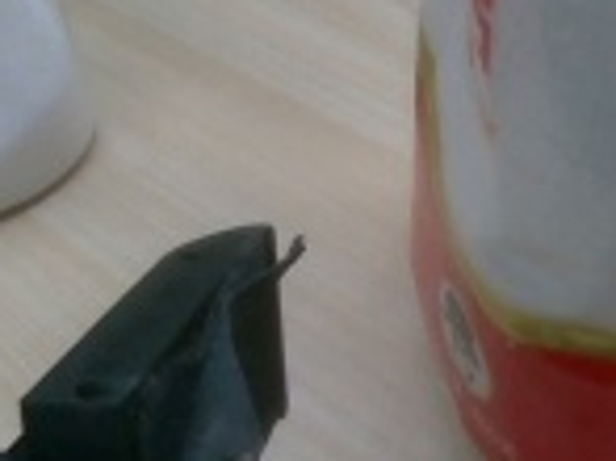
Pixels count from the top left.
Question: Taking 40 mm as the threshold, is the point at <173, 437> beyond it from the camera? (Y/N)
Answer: Y

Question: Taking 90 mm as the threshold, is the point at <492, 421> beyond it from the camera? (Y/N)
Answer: Y

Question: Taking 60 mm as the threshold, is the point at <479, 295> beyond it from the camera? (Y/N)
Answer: Y

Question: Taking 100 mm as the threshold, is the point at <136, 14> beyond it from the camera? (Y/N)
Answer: Y

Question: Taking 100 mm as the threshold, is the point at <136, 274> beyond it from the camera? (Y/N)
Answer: Y

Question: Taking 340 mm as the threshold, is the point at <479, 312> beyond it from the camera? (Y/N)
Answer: N

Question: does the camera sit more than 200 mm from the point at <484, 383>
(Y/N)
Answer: N

